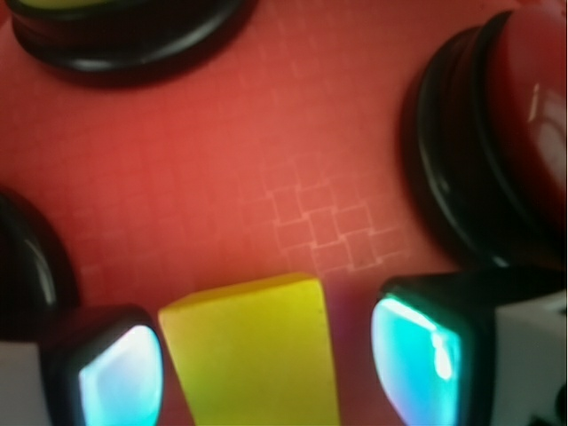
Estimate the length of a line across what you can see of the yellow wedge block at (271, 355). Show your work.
Real size ≈ 2.9 cm
Edges: (176, 369), (330, 347)
Size in the image = √((330 − 176)² + (369 − 347)²) = 156 px
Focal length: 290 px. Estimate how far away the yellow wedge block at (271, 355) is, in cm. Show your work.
Distance from the camera = focal length × real size ÷ size in the image = 290 × 2.9 ÷ 156 = 5.4 cm
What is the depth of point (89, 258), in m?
0.078
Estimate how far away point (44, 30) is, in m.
0.070
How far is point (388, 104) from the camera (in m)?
0.085
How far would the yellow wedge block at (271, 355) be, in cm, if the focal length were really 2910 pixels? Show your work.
Distance from the camera = focal length × real size ÷ size in the image = 2910 × 2.9 ÷ 156 = 54.1 cm
